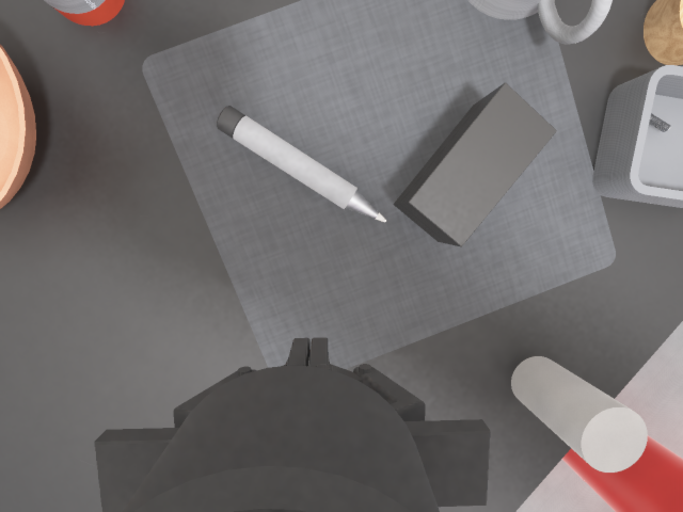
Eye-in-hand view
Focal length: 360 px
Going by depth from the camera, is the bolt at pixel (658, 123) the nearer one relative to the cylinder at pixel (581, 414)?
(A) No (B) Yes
(A) No
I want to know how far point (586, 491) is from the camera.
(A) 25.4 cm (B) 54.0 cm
(B) 54.0 cm
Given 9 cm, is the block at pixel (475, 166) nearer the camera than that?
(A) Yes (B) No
(B) No
